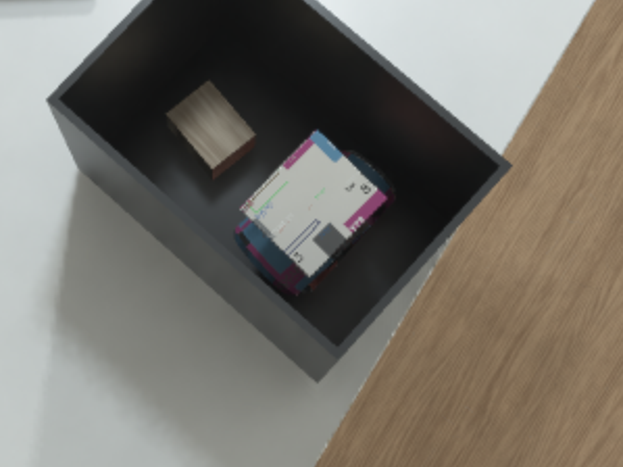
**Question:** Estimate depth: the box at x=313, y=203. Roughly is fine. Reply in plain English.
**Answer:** It's about 1012 mm away.

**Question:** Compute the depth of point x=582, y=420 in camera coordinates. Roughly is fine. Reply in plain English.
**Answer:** Looks like 1964 mm.

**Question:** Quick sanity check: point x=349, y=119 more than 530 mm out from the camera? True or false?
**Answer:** True.

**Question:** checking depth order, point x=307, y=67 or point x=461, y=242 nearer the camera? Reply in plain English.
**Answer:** That would be point x=307, y=67.

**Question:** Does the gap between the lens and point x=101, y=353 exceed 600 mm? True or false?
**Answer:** True.

